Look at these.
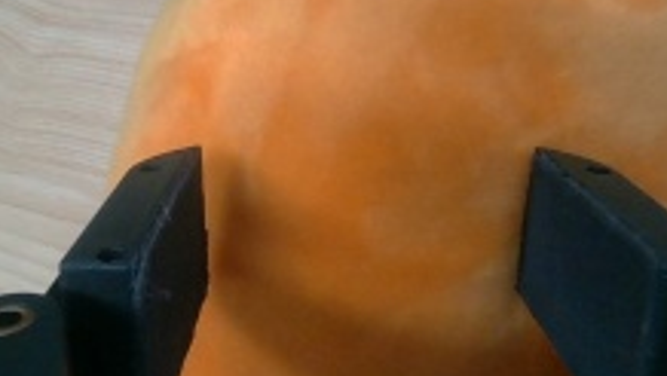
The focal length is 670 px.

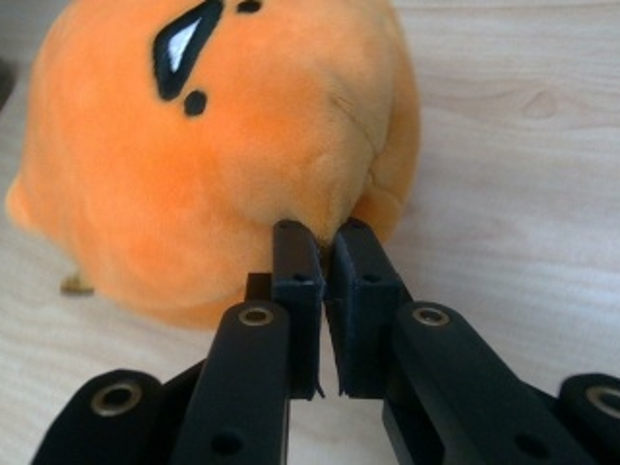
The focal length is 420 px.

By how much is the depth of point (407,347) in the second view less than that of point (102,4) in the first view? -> 20.0 centimeters
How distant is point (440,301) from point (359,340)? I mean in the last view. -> 9.2 centimeters
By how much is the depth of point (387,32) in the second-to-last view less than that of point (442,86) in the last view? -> 8.2 centimeters
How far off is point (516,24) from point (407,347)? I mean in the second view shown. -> 19.3 centimeters
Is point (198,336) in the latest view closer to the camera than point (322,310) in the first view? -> no
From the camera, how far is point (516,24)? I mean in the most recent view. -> 20.2 centimeters
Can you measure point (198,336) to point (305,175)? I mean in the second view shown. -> 11.0 centimeters
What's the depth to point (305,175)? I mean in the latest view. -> 9.6 centimeters
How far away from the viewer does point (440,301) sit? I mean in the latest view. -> 16.1 centimeters
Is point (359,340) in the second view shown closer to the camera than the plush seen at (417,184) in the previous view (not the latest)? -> yes
